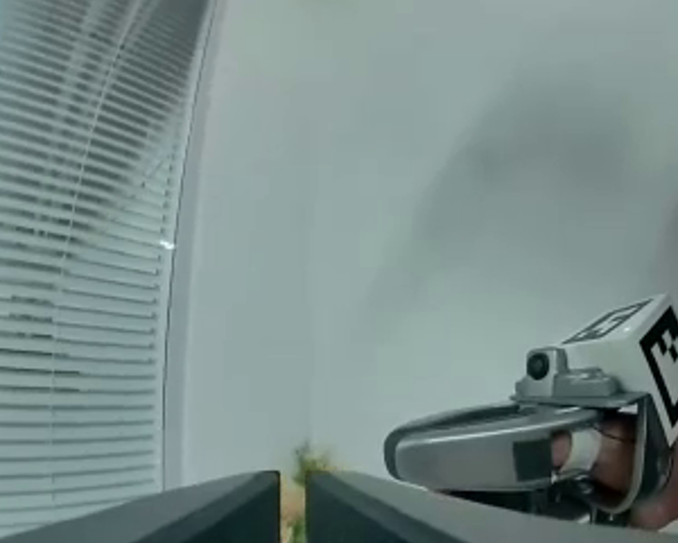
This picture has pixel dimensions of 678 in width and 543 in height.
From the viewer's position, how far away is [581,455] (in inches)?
5.18

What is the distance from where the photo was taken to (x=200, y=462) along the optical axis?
450mm

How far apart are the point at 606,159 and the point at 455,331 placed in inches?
13.26

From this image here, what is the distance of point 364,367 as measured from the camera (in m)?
0.59

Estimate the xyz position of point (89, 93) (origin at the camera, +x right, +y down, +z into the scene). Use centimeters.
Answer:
(-39.9, -30.2, 44.6)

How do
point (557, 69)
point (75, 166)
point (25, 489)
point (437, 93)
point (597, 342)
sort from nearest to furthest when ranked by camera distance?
point (597, 342)
point (25, 489)
point (75, 166)
point (557, 69)
point (437, 93)

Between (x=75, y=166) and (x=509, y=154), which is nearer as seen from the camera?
(x=75, y=166)

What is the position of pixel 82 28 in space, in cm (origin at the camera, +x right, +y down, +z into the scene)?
(-43.4, -44.2, 43.9)

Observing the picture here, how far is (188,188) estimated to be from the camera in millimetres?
541

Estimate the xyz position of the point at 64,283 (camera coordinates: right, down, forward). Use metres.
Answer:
(-0.379, 0.011, 0.387)

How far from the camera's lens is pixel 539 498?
14.5 cm

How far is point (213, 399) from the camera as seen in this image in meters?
0.49

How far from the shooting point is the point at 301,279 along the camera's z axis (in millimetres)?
683

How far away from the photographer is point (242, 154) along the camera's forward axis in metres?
0.63

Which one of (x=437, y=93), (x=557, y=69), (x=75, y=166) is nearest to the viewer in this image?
(x=75, y=166)

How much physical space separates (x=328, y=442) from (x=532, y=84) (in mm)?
727

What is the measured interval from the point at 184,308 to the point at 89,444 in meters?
0.25

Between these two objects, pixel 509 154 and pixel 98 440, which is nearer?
pixel 98 440

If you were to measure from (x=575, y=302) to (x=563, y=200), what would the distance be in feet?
0.48

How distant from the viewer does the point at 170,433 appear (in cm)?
43.5

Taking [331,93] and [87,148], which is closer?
[87,148]

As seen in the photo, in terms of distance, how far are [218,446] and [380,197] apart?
0.53 metres

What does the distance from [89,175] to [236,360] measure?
0.38 meters
